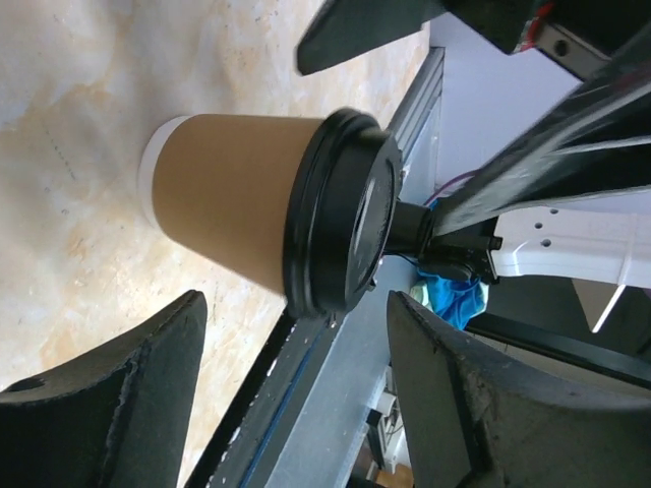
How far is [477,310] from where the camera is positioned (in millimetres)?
994

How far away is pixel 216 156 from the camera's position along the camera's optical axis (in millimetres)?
171

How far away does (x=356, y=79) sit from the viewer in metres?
0.398

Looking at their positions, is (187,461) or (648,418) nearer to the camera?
(648,418)

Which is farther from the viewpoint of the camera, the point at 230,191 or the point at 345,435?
the point at 345,435

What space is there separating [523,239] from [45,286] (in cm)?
39.4

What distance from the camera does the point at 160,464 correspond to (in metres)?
0.099

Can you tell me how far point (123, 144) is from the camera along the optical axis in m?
0.184

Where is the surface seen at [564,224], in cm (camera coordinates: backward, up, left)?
(-41.6, 1.8, -21.7)

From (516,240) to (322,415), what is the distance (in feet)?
1.043

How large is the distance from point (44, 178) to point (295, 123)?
0.096 meters

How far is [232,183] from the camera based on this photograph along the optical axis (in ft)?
0.542

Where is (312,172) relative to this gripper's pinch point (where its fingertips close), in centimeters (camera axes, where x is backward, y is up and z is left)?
(0.1, 4.3, -0.6)

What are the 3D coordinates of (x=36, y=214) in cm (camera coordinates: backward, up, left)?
(-15.4, 1.1, 10.7)

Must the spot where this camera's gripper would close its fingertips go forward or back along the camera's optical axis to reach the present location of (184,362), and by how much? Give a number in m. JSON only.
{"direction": "back", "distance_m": 0.031}

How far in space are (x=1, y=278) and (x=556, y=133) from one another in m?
0.183

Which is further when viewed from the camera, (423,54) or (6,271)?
(423,54)

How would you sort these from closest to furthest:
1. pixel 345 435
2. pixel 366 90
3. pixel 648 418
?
1. pixel 648 418
2. pixel 366 90
3. pixel 345 435

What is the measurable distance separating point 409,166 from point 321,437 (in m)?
0.394

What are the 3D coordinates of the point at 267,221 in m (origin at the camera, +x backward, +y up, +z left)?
(-0.156, 0.008, 0.021)

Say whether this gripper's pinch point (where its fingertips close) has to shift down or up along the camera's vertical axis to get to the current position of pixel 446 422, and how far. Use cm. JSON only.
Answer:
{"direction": "down", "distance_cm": 1.7}

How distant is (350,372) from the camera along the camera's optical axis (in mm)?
632

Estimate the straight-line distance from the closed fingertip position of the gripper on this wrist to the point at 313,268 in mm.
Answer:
13

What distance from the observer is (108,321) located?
0.201m

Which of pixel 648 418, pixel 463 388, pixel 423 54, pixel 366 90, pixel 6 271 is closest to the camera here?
pixel 648 418

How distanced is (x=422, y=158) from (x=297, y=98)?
441 millimetres

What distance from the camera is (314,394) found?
0.510m
